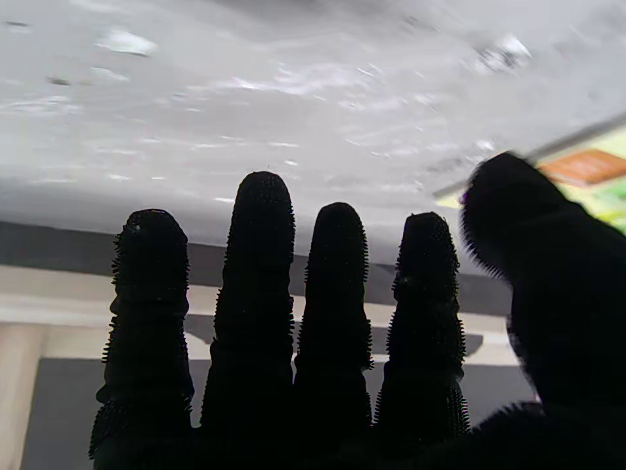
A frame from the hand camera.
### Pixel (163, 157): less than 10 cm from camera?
no

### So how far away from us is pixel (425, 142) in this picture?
Roughly 18.9 cm.

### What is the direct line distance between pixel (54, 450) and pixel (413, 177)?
About 48.0 cm.

